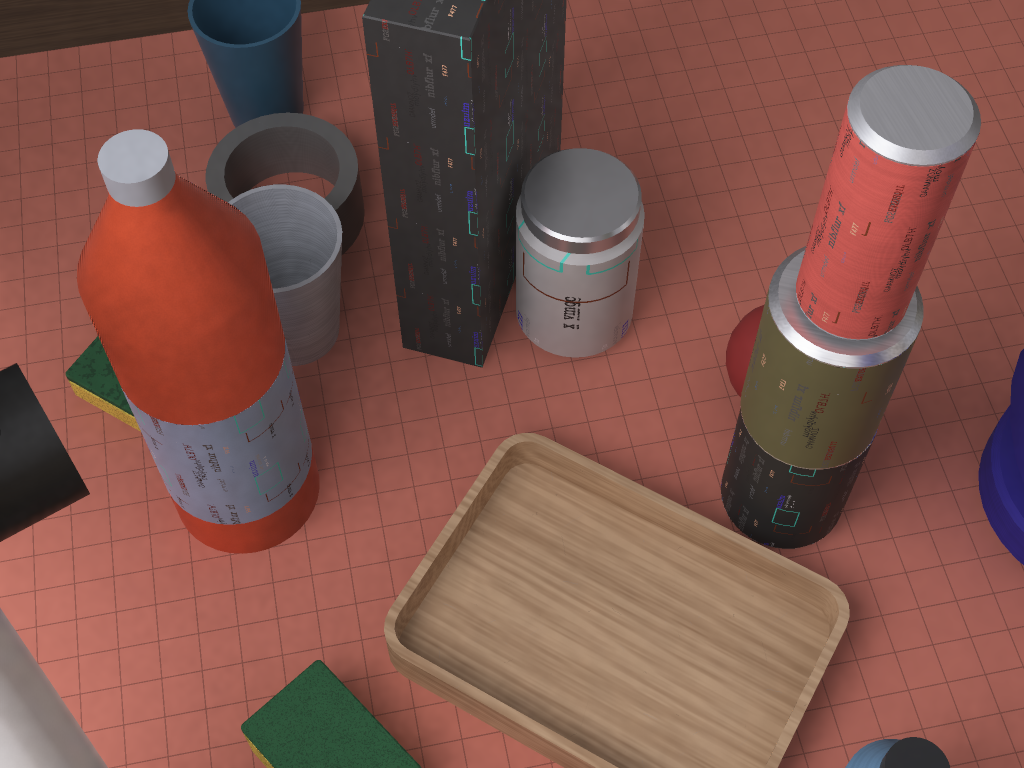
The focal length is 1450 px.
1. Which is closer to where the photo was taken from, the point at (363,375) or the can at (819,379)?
The nearer one is the can at (819,379).
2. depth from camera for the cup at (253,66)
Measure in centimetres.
95.5 cm or so.
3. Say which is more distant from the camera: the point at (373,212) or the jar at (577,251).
It would be the point at (373,212).
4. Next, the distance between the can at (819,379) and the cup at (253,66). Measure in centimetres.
It comes to 46.3 cm.
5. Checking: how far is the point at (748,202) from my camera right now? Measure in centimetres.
The depth is 100.0 cm.
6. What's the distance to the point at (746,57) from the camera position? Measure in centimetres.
I'd estimate 107.0 cm.
